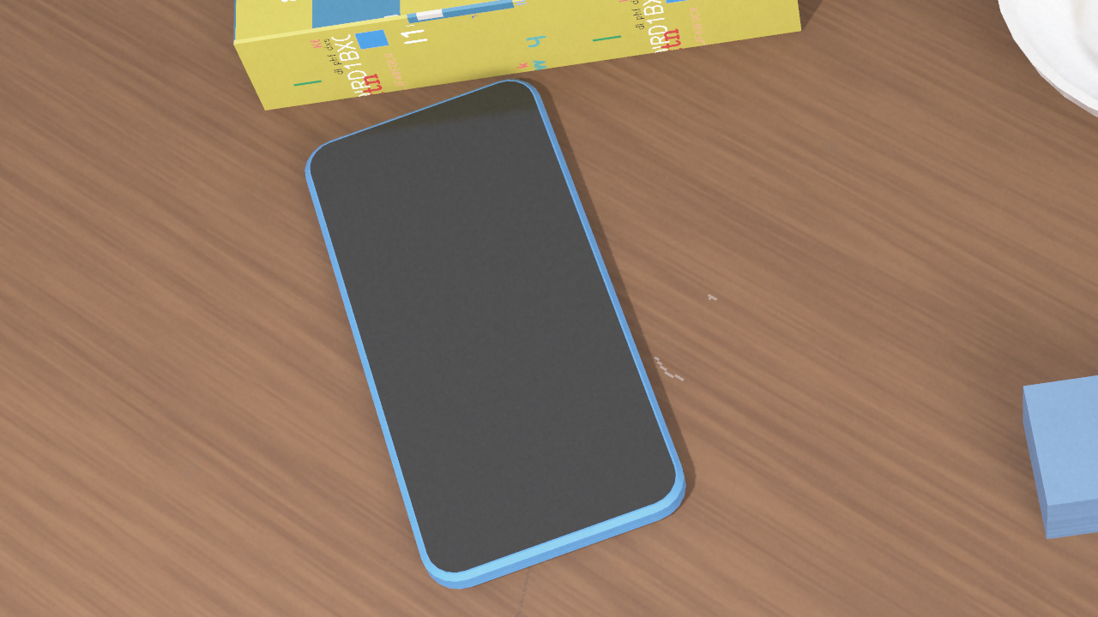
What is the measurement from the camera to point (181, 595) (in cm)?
64.8

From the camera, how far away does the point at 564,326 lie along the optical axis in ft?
2.169

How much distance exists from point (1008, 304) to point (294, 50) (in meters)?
0.225

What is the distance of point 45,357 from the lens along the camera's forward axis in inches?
27.40

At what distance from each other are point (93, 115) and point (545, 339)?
178mm

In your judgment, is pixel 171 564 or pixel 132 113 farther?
pixel 132 113

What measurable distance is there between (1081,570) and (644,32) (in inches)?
8.32

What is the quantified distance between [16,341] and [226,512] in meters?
0.094

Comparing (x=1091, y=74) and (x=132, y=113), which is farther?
(x=132, y=113)

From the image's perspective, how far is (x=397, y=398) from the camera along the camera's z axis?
659 mm

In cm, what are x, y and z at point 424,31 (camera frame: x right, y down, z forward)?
(-3.7, -8.3, 69.8)

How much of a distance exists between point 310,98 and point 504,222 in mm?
84

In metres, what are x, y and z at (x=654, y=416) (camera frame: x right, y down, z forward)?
(0.029, 0.030, 0.642)

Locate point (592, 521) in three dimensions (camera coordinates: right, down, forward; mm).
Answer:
(12, 58, 629)

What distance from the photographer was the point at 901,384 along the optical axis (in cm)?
64.3

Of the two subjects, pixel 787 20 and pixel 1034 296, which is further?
pixel 787 20

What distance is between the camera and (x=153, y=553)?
2.153 feet

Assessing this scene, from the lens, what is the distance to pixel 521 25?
0.698m

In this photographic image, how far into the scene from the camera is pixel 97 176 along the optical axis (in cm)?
72.7

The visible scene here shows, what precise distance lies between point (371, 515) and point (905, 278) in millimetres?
165

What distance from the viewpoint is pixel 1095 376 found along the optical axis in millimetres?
611
